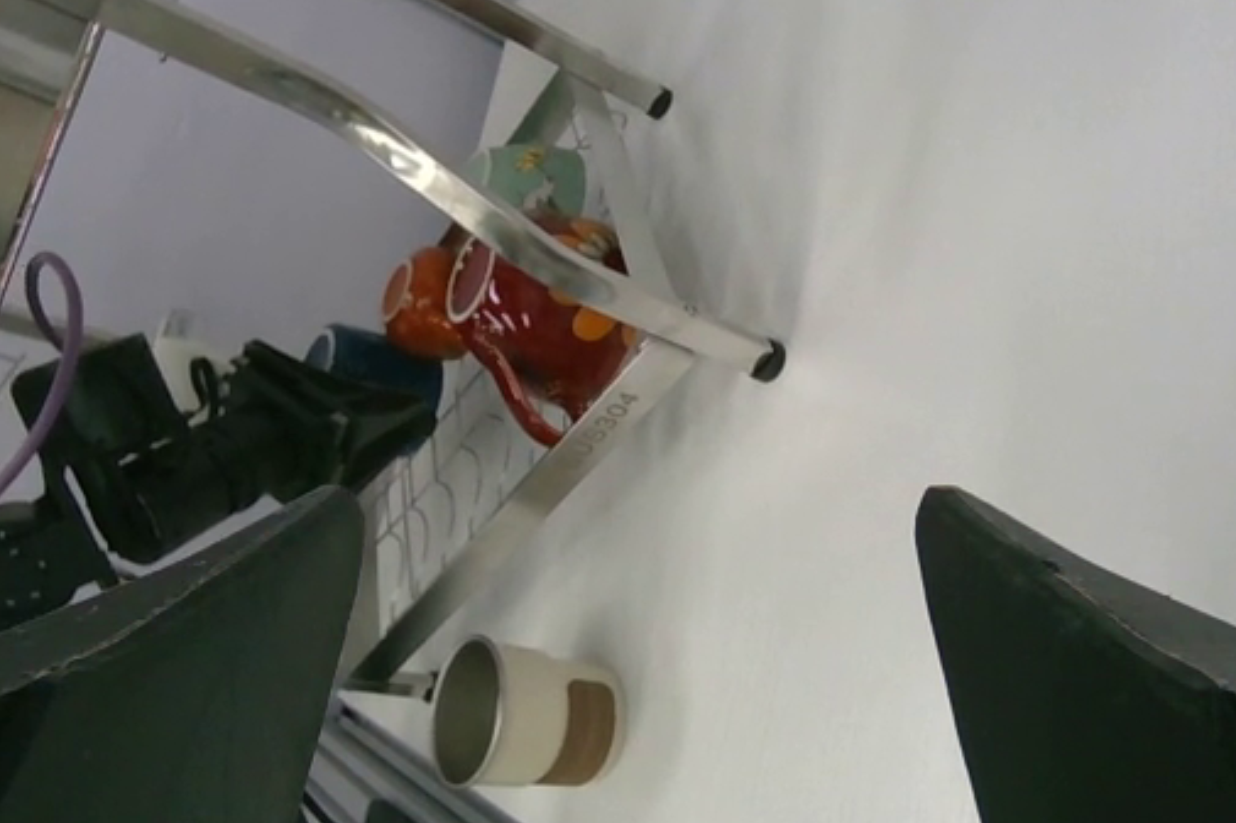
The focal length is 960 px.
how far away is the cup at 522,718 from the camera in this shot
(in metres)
~0.482 m

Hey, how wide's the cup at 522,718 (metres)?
~0.067 m

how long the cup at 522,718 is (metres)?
~0.105 m

